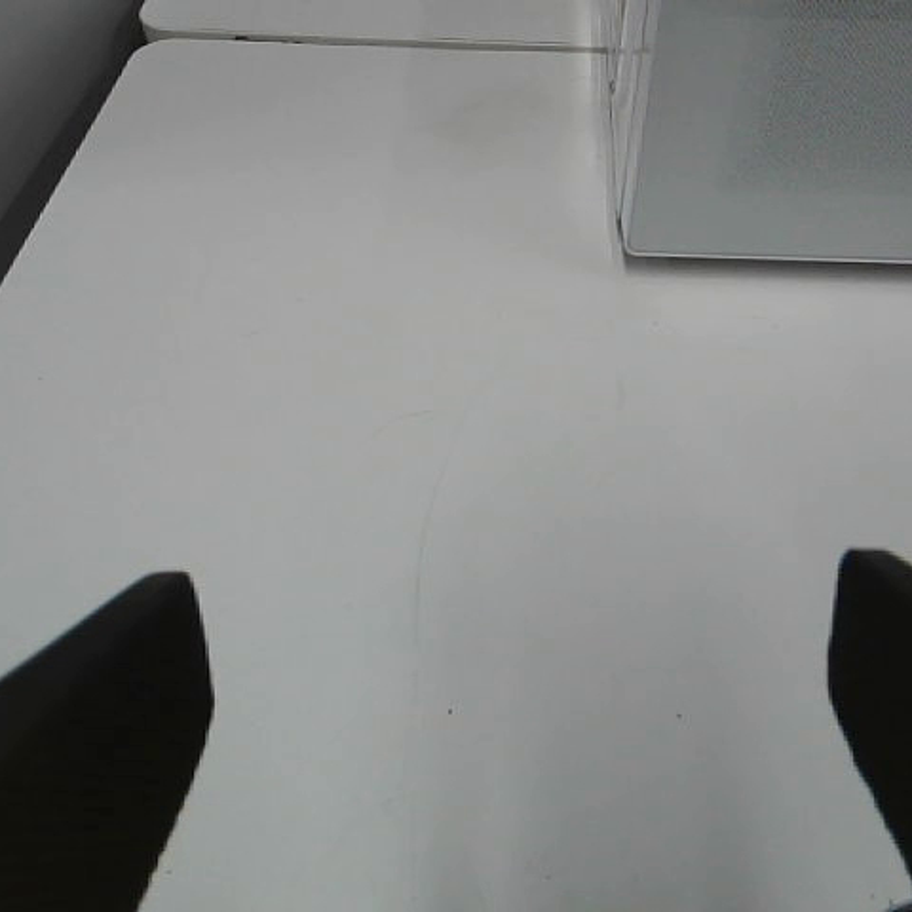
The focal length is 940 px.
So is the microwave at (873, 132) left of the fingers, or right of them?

My answer: right.

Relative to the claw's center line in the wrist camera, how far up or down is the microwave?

About 3.6 cm up.

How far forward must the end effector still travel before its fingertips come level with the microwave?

39.2 cm in the pointing direction.

